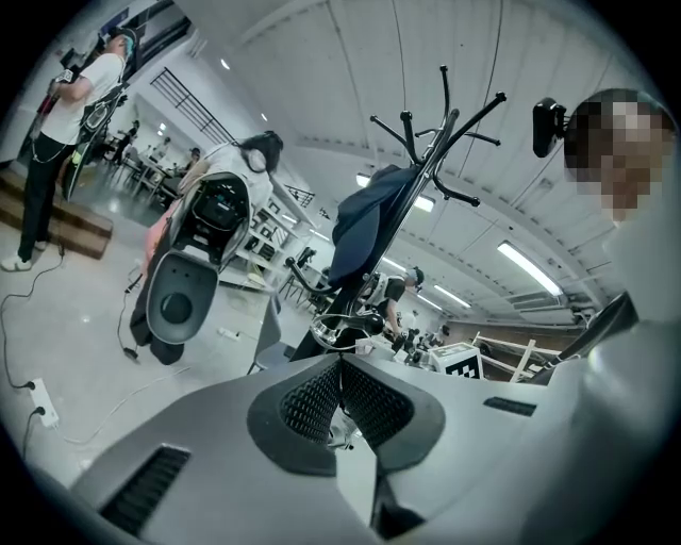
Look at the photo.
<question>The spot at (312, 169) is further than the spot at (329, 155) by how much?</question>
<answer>0.72 metres</answer>
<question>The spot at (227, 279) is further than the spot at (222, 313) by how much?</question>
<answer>0.54 metres</answer>
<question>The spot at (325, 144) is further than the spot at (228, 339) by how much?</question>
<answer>0.80 metres</answer>
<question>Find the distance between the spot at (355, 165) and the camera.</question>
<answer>2.36 metres</answer>
